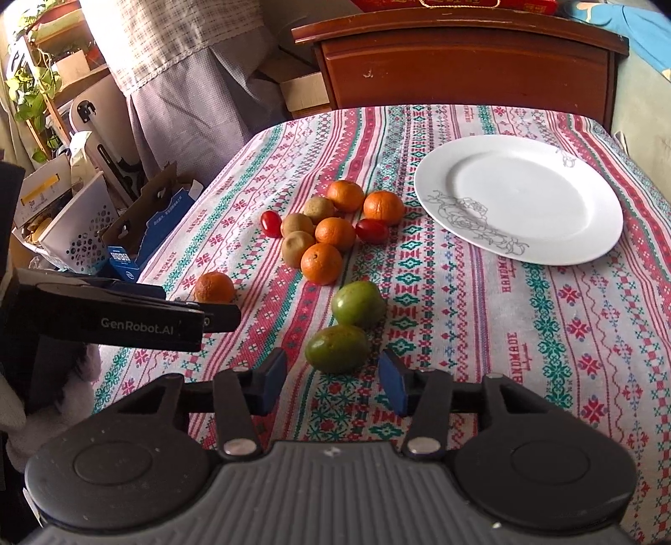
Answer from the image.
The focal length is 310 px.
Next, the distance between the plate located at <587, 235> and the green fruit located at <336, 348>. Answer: Best guess: 0.215 metres.
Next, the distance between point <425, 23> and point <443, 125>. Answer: Best guess: 0.148 metres.
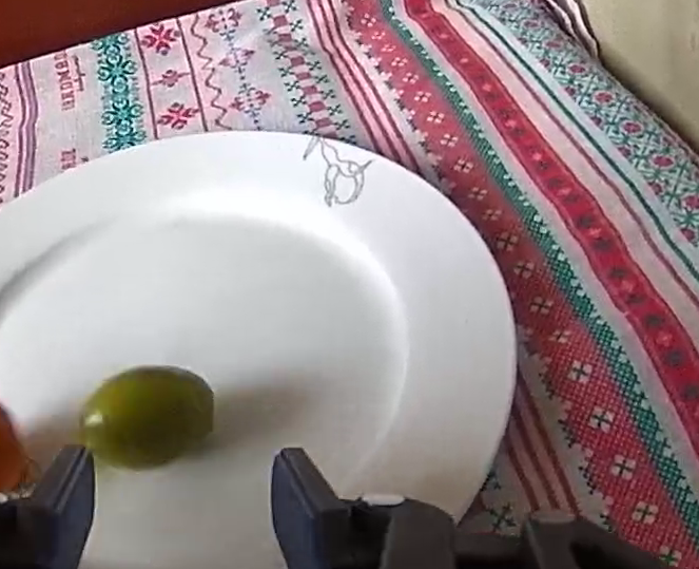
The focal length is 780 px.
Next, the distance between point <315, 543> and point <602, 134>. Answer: Best guess: 0.221 metres.
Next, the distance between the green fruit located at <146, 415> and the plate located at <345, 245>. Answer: Best guess: 0.092 metres.
